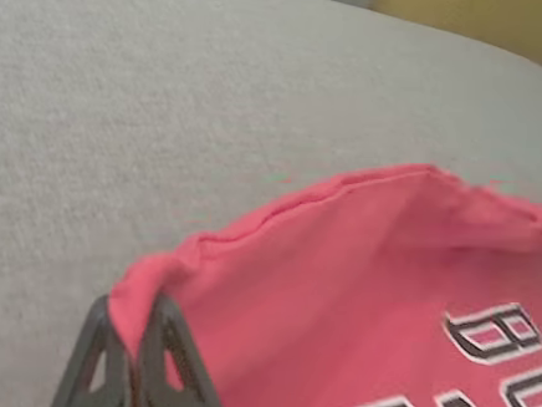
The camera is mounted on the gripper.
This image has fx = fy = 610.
How far away from the viewer does the spot at (x=241, y=120) sit?
(a) 44.3 centimetres
(b) 29.4 centimetres
Answer: (b) 29.4 centimetres
How far away from the viewer does the spot at (x=317, y=39) sit?
(a) 39.4 centimetres
(b) 74.4 centimetres
Answer: (a) 39.4 centimetres
How far away from the viewer does the spot at (x=117, y=199) sit?
(a) 122.7 centimetres
(b) 69.2 centimetres
(c) 39.0 centimetres
(d) 22.0 centimetres
Answer: (d) 22.0 centimetres
How far away from the viewer does the spot at (x=139, y=52) sit?
(a) 52.0 centimetres
(b) 28.2 centimetres
Answer: (b) 28.2 centimetres
How far away from the viewer does the spot at (x=259, y=172) sit?
(a) 27.7 centimetres
(b) 13.6 centimetres
Answer: (a) 27.7 centimetres
How far away from the viewer does the spot at (x=369, y=111) sit?
(a) 37.1 centimetres
(b) 61.5 centimetres
Answer: (a) 37.1 centimetres
Estimate how far from the lens the spot at (x=39, y=169) is.
(a) 20.6 centimetres
(b) 13.2 centimetres
Answer: (a) 20.6 centimetres
What's the as-the-crow-flies distance from the spot at (x=39, y=169) to the spot at (x=369, y=111)?
(a) 21.6 centimetres
(b) 9.2 centimetres
(c) 14.1 centimetres
Answer: (a) 21.6 centimetres
